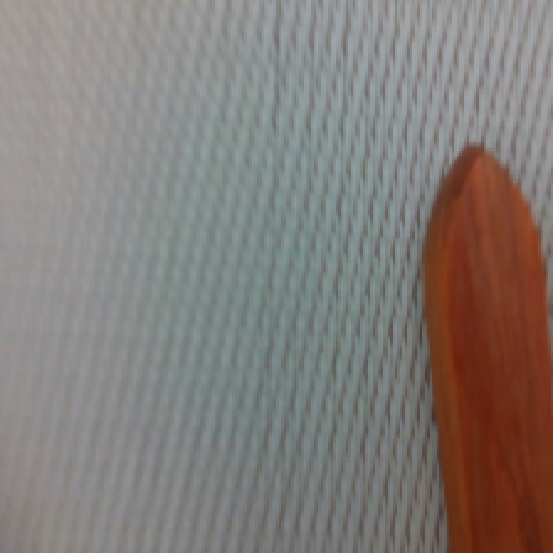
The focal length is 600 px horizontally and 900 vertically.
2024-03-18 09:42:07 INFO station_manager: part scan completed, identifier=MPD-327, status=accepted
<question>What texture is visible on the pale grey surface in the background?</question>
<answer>A woven-looking texture in repeating rows</answer>
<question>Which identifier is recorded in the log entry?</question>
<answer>MPD-327</answer>
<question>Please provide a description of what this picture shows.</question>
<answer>The picture shows a reddish-brown wooden object with a tapered end against a pale grey, woven-looking surface, which is blurred towards the left.</answer>
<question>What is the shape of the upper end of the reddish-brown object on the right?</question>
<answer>It narrows to a blunt point.</answer>
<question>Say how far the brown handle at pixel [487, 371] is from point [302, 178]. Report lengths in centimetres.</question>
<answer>Straight line: 3.6 cm.</answer>
